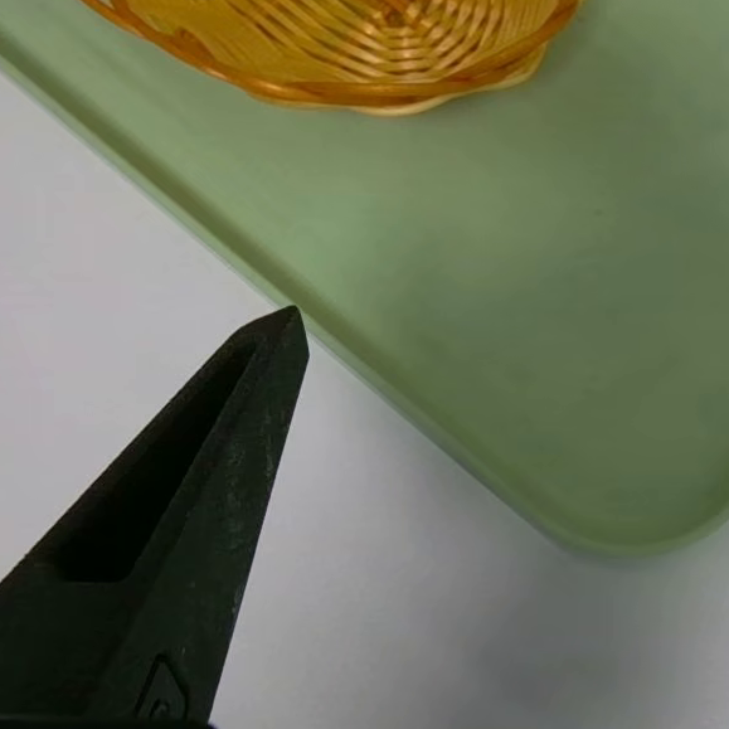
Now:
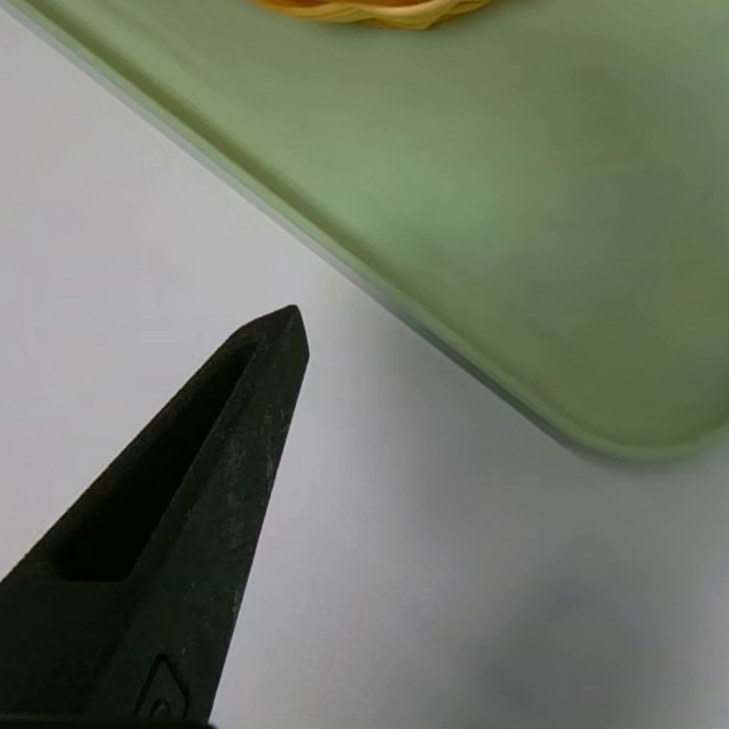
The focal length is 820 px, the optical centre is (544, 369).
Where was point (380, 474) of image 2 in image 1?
[359, 556]
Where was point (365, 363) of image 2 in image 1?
[348, 444]
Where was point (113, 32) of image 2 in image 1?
[111, 98]
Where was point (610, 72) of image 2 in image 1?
[601, 162]
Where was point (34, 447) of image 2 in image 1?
[19, 513]
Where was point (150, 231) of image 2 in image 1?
[140, 301]
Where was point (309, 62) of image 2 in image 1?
[303, 138]
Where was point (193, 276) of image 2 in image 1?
[181, 348]
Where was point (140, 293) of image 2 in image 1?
[128, 364]
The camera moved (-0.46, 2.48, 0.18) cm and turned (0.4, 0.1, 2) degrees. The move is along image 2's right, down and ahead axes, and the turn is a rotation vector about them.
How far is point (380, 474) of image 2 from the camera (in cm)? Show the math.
Same point in image 1: (359, 556)
Lens distortion: small
With the camera's turn undone = (359, 556) rotated by (-0.4, -0.1, -2) degrees = (364, 568)
Disparity in y = 568 − 474 = 94 px
Pixels from centre = 568 − 369 = 199 px
Depth = (focal length × move down − pixels from centre × move ahead) ÷ disparity = (820 × 2.48 − 199 × 0.18) ÷ 94 = (2033.6 − 35.82) ÷ 94 = 1997.78 ÷ 94 = 21.3 cm
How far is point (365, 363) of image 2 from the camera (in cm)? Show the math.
Same point in image 1: (348, 444)
Lens distortion: small
With the camera's turn undone = (348, 444) rotated by (-0.4, -0.1, -2) degrees = (349, 457)
Disparity in y = 457 − 363 = 94 px
Pixels from centre = 457 − 369 = 88 px
Depth = (focal length × move down − pixels from centre × move ahead) ÷ disparity = (820 × 2.48 − 88 × 0.18) ÷ 94 = (2033.6 − 15.84) ÷ 94 = 2017.76 ÷ 94 = 21.5 cm
